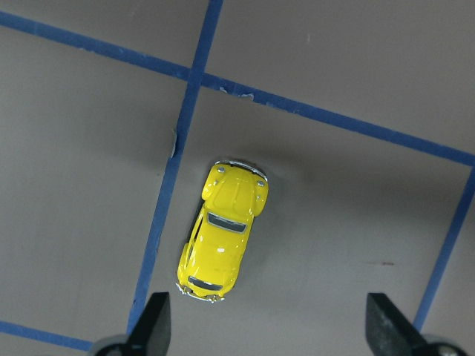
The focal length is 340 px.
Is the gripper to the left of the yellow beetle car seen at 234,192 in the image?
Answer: Nope
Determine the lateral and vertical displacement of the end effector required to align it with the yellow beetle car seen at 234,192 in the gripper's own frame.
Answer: Move the gripper 16 millimeters to the left and 38 millimeters up.
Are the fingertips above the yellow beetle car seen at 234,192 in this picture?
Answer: Nope.
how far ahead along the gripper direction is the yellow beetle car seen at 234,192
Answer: I'd say 91 millimeters.
